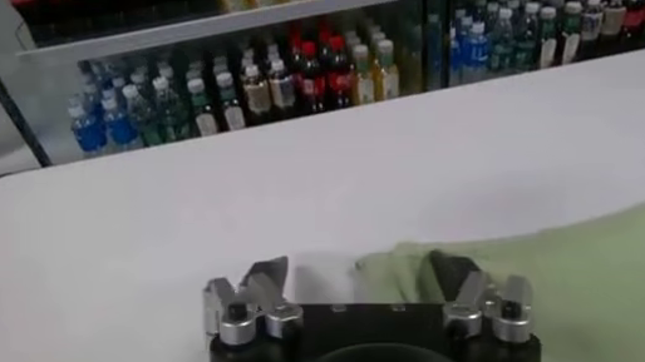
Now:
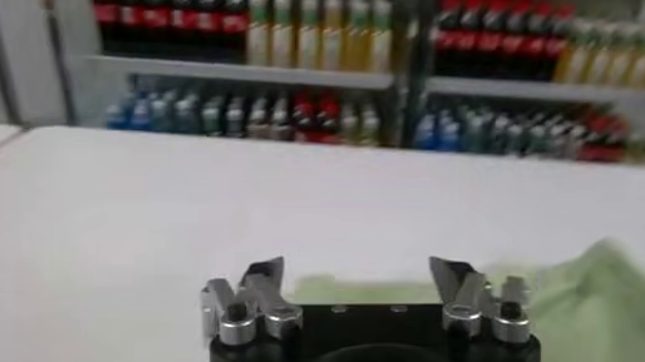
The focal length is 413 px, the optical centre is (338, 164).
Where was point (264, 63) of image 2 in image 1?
[243, 5]
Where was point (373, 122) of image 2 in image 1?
[387, 44]
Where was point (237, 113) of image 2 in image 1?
[226, 76]
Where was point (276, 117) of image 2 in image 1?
[275, 68]
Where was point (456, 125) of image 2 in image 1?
[482, 24]
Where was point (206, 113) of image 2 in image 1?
[191, 86]
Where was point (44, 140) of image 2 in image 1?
[5, 208]
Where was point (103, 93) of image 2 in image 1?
[57, 95]
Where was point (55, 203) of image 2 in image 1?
[69, 341]
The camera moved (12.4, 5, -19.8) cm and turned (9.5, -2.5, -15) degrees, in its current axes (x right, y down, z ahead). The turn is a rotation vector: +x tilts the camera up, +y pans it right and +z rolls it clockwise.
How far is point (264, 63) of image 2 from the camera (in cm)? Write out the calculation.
Same point in image 1: (243, 5)
Lens distortion: small
Without the rotation = (243, 5) rotated by (-9.5, 2.5, 15) degrees = (299, 64)
Parallax in x = 299 − 264 = 35 px
Pixels from centre = 299 − 338 = -39 px
Depth = (focal length × move right − pixels from centre × move ahead) ÷ parallax = (413 × 12.4 − (-39) × (-19.8)) ÷ 35 = (5121.2 − 772.2) ÷ 35 = 4349 ÷ 35 = 124.3 cm
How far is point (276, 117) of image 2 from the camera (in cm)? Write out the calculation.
Same point in image 1: (275, 68)
Lens distortion: small
Without the rotation = (275, 68) rotated by (-9.5, 2.5, 15) degrees = (312, 127)
Parallax in x = 312 − 276 = 36 px
Pixels from centre = 312 − 338 = -26 px
Depth = (focal length × move right − pixels from centre × move ahead) ÷ parallax = (413 × 12.4 − (-26) × (-19.8)) ÷ 36 = (5121.2 − 514.8) ÷ 36 = 4606.4 ÷ 36 = 128.0 cm
